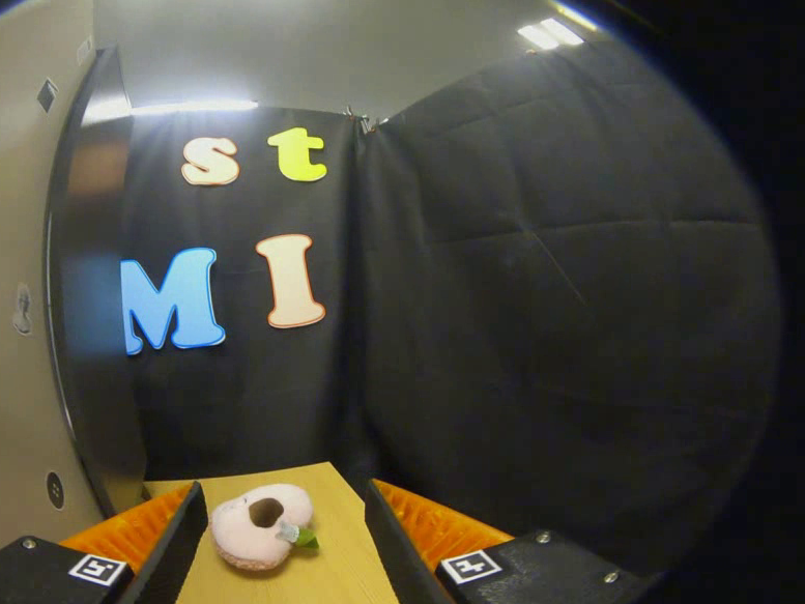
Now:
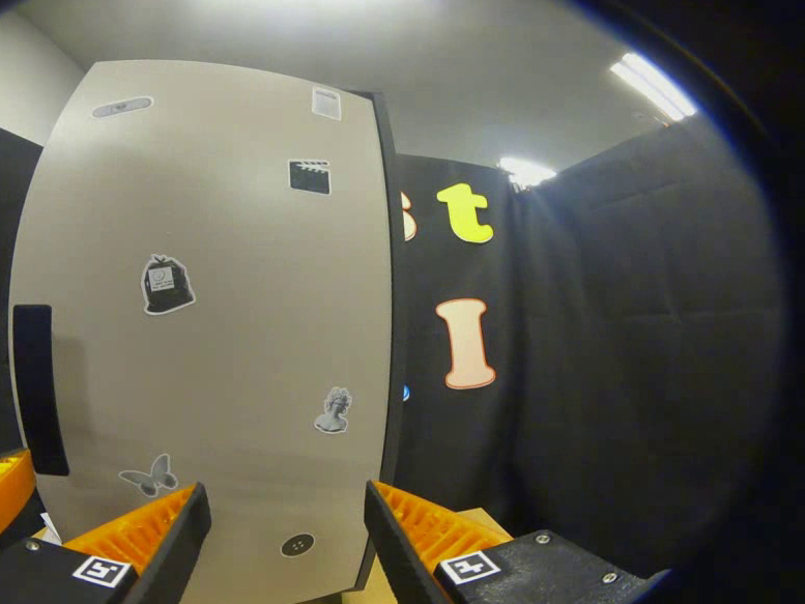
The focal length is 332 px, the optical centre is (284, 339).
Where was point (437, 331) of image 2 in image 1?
[256, 268]
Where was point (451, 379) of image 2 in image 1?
[274, 318]
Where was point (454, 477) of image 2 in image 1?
[295, 428]
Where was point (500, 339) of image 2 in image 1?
[330, 273]
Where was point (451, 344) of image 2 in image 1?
[272, 281]
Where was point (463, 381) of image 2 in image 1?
[288, 319]
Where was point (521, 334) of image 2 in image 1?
[358, 267]
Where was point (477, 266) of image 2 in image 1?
[303, 203]
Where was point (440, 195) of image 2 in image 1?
[272, 139]
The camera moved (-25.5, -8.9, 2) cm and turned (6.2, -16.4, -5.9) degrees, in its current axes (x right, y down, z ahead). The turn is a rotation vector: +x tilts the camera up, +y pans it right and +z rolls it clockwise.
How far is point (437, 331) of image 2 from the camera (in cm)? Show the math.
Match in image 1: (256, 268)
Lens distortion: too large to triangulate
Depth ≈ 91.5 cm
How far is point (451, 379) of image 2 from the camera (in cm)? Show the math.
Match in image 1: (274, 318)
Lens distortion: too large to triangulate
Depth ≈ 88.2 cm
